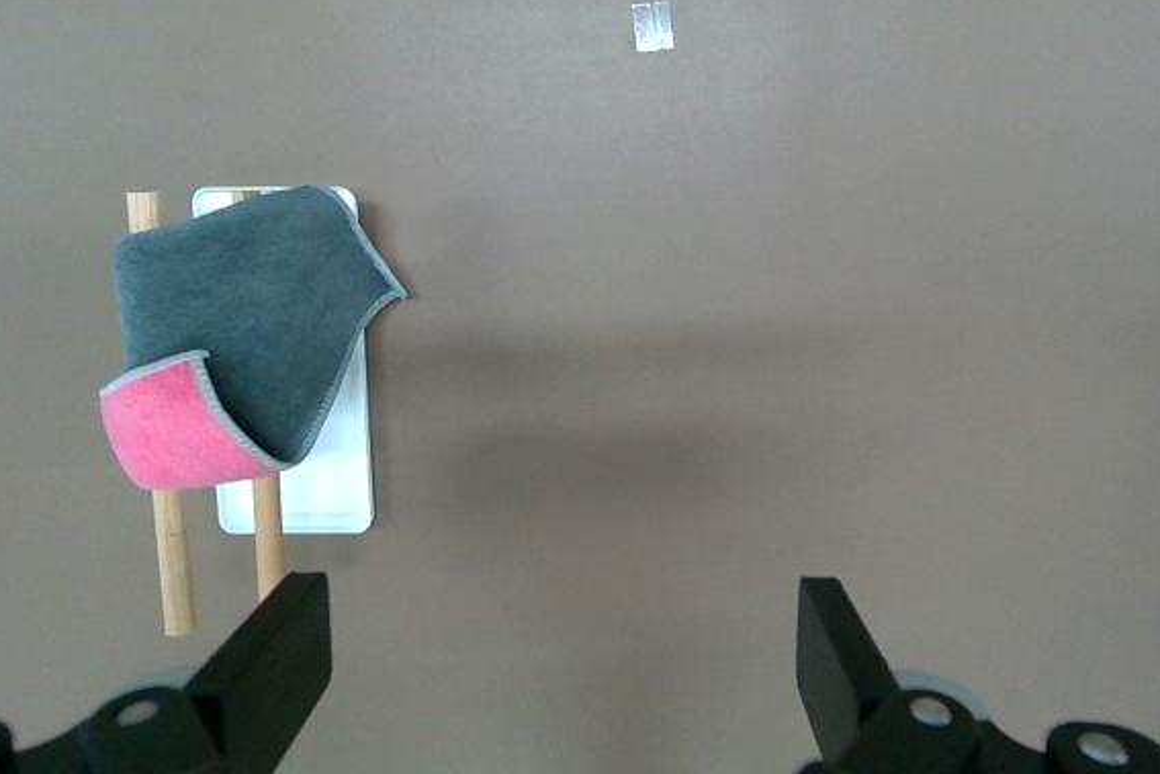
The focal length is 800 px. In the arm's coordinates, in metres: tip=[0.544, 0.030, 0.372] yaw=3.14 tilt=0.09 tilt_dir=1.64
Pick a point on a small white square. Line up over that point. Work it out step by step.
Small white square: pixel (655, 35)
Going straight down, the gripper lands at: (599, 284)
Error right in the image ≈ 0.041 m
Error up in the image ≈ 0.162 m
Image right, in the arm's axes = (cos(yaw), sin(yaw)) = (cos(3.14), sin(3.14)) = (-1.000, 0.002)
Image up, in the arm's axes = (-sin(yaw), cos(yaw)) = (-0.002, -1.000)
Move = error right × image right + error up × image up = 0.041 × (-1.000, 0.002) + 0.162 × (-0.002, -1.000) = (-0.041, -0.162) m
Goal = tip + move = (0.544, 0.030) + (-0.041, -0.162) = (0.503, -0.132) m
Distance to move = √((-0.041)² + (-0.162)²) = 0.167 m
Lined up to begin with (within 0.02 m)? 0.167 ≥ 0.02, so no
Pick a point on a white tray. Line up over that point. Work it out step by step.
White tray: pixel (328, 496)
Going straight down, the gripper lands at: (599, 284)
Error right in the image ≈ -0.192 m
Error up in the image ≈ -0.142 m
Image right, in the arm's axes = (cos(yaw), sin(yaw)) = (cos(3.14), sin(3.14)) = (-1.000, 0.002)
Image up, in the arm's axes = (-sin(yaw), cos(yaw)) = (-0.002, -1.000)
Move = error right × image right + error up × image up = -0.192 × (-1.000, 0.002) + (-0.142) × (-0.002, -1.000) = (0.192, 0.142) m
Goal = tip + move = (0.544, 0.030) + (0.192, 0.142) = (0.736, 0.172) m
Distance to move = √(0.192² + 0.142²) = 0.239 m
Lined up to begin with (within 0.02 m)? 0.239 ≥ 0.02, so no
